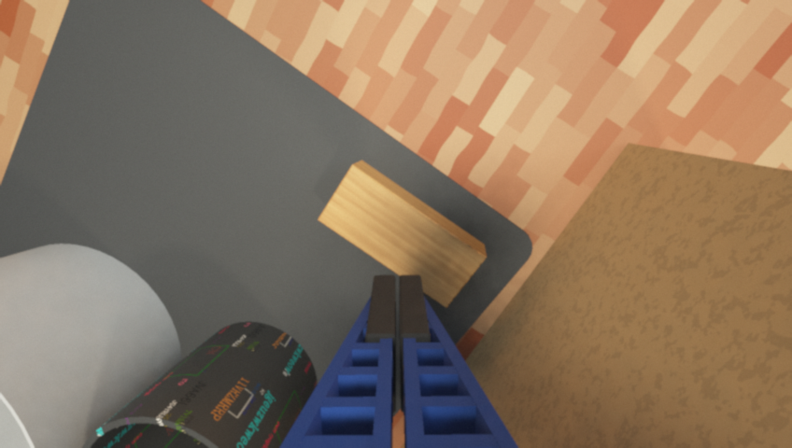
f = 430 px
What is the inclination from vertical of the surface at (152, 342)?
2 deg.
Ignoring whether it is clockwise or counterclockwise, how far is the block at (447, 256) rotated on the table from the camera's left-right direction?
34 deg.
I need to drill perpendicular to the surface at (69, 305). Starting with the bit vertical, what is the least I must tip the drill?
88 deg.
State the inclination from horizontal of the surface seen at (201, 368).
88 deg.
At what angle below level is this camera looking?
74 deg.
